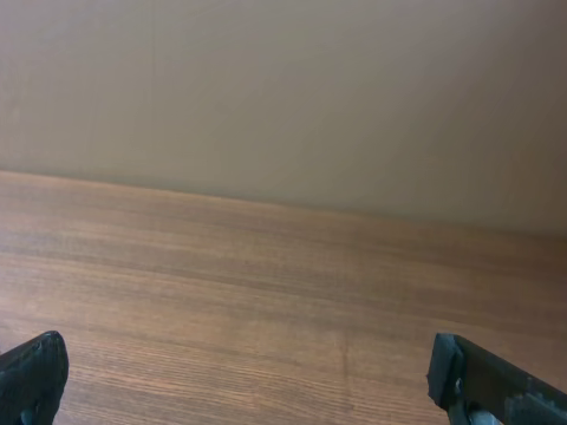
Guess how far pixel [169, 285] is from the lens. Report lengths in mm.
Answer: 407 millimetres or so.
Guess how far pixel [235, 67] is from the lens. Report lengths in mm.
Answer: 553 millimetres or so.
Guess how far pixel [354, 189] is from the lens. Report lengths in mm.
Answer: 631 millimetres or so.
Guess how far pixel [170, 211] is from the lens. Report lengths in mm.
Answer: 561 millimetres or so.
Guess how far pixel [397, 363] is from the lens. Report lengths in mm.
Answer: 351 millimetres or so.
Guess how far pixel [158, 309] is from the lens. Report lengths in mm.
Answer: 371 millimetres or so.
